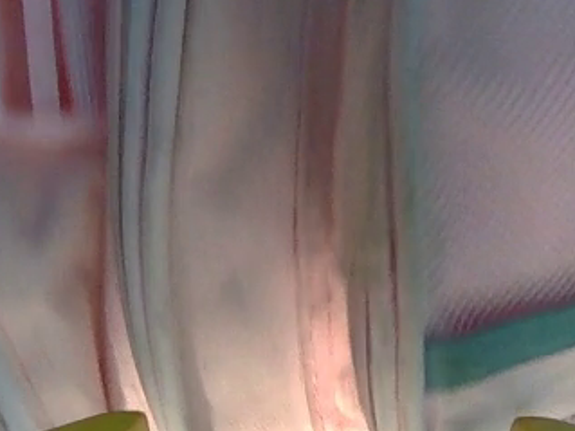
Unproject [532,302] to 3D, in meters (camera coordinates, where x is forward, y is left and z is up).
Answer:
(0.134, -0.047, -0.017)

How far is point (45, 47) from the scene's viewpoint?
0.484 ft

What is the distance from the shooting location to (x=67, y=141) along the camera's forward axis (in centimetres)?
15.5

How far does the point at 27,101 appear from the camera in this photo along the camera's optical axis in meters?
0.151

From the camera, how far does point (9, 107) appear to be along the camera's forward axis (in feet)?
0.497

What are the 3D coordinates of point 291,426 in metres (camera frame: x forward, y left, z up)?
(0.153, -0.001, -0.046)

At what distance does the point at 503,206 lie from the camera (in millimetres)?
128

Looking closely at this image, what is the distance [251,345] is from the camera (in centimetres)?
14.7

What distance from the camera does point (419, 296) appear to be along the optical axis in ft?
0.402

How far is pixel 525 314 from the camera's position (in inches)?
5.24

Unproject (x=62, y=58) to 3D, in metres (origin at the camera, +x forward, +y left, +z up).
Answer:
(0.149, 0.047, 0.033)

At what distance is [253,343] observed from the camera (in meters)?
0.147
